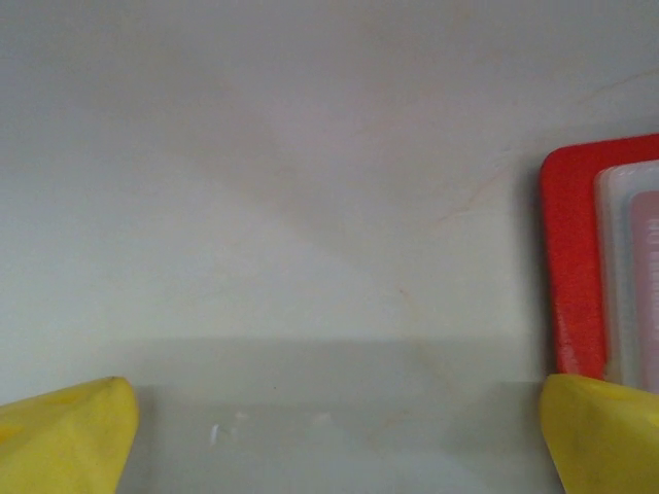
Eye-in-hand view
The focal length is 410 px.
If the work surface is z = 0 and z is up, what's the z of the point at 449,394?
Approximately 0 millimeters.

